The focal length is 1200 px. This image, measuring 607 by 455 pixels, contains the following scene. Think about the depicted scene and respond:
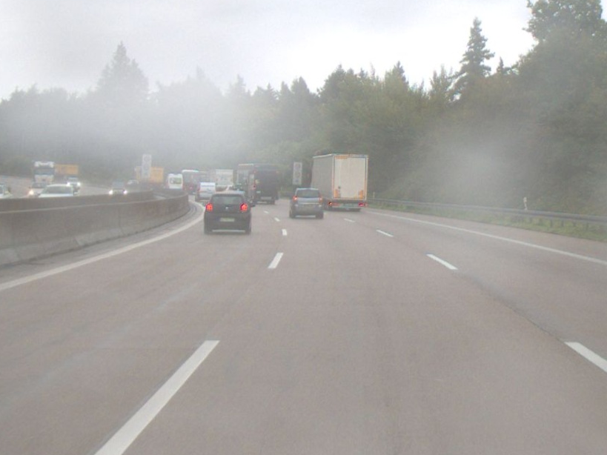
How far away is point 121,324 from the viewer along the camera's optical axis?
558 inches

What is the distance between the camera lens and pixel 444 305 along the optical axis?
16411 millimetres

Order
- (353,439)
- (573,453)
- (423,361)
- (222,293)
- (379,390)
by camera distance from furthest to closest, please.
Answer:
1. (222,293)
2. (423,361)
3. (379,390)
4. (353,439)
5. (573,453)

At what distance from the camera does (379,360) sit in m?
11.0

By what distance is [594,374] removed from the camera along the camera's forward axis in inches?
398

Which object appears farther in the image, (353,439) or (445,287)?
(445,287)

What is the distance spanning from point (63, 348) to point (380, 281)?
30.7 ft

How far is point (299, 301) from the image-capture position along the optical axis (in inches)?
672

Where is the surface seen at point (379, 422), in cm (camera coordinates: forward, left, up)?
(805, -51, -125)

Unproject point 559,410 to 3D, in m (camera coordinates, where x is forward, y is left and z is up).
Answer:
(8.61, -1.86, -1.27)

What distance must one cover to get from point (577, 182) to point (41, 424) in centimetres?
5807

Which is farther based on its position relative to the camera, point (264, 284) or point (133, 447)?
point (264, 284)

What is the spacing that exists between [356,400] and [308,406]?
510mm

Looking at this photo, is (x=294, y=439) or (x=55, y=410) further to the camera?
(x=55, y=410)

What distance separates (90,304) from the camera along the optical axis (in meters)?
16.6

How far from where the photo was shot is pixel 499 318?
1488 cm

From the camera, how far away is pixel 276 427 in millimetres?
8038

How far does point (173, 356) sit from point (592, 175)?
2152 inches

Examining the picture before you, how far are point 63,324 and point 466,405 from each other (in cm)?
685

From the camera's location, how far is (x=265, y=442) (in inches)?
296

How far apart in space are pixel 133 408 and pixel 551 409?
9.78 feet

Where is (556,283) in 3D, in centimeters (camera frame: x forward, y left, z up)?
(2028, -434, -93)

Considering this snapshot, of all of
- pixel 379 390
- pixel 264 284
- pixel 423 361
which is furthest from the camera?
pixel 264 284
